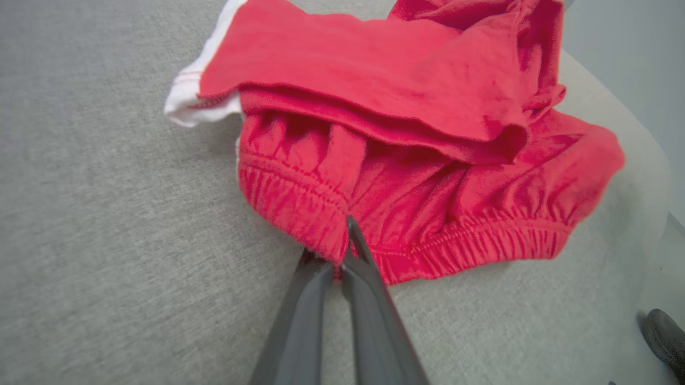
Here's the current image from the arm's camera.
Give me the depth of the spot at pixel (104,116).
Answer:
11.5 centimeters
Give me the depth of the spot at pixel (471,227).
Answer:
12.8 centimeters
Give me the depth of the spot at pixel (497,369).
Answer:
12.5 centimeters
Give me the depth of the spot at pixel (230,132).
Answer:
13.1 centimeters
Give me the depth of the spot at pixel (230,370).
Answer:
8.9 centimeters
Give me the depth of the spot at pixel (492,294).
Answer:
14.1 centimeters
